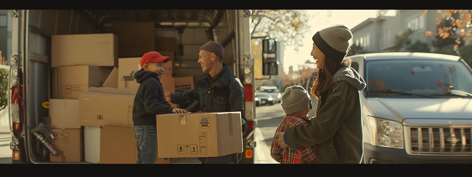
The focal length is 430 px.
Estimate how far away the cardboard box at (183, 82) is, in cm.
655.9
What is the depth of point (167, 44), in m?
7.234
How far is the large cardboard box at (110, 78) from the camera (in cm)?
570.3
